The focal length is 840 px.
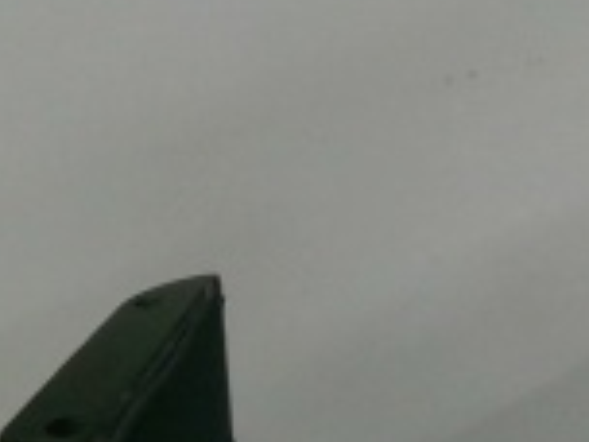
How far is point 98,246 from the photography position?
18.1 centimetres

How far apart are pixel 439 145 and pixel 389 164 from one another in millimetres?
13

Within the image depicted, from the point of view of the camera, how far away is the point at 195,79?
205mm

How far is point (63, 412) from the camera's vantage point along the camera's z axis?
0.236 feet

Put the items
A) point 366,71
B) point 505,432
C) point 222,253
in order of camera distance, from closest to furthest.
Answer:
point 505,432
point 222,253
point 366,71

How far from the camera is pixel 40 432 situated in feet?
0.23

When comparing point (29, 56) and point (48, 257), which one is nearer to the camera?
point (48, 257)

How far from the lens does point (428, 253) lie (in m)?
0.17

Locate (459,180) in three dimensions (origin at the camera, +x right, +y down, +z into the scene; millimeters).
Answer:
(37, -9, 184)

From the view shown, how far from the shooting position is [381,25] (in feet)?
0.69

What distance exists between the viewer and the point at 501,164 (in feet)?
0.61

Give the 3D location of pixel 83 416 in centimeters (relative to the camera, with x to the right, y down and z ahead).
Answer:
(-1.7, 1.6, 7.1)

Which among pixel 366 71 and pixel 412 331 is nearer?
pixel 412 331

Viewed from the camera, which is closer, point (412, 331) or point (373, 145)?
point (412, 331)

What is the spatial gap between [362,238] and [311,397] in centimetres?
3.7

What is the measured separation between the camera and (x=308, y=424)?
0.16m

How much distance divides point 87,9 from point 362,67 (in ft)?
0.23

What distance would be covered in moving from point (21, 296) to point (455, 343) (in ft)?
0.28

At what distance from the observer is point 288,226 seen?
180 mm

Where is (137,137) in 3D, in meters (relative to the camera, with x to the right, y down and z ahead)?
(-0.034, -0.018, 0.197)

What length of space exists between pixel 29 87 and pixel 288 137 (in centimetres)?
6.2

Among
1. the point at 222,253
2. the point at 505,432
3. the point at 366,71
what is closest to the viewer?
the point at 505,432
